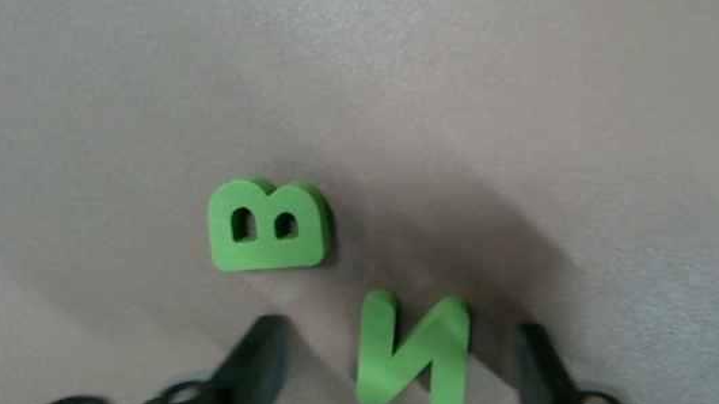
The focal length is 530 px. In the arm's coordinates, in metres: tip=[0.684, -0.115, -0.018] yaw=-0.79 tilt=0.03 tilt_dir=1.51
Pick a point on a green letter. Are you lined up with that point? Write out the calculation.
Green letter: pixel (436, 343)
Spot straight below the gripper: (400, 354)
Gap right in the image ≈ 0.012 m
Gap up in the image ≈ 0.013 m
Image right, in the arm's axes = (cos(yaw), sin(yaw)) = (cos(-0.79), sin(-0.79)) = (0.704, -0.710)
Image up, in the arm's axes = (-sin(yaw), cos(yaw)) = (0.710, 0.704)
Move = gap right · image right + gap up · image up = 0.012 · (0.704, -0.710) + 0.013 · (0.710, 0.704) = (0.018, 0.001) m
New position = tip + move = (0.684, -0.115) + (0.018, 0.001) = (0.702, -0.114) m
Length of the move = √(0.018² + 0.001²) = 0.018 m
Lined up (within 0.02 m)? 0.018 < 0.02, so yes
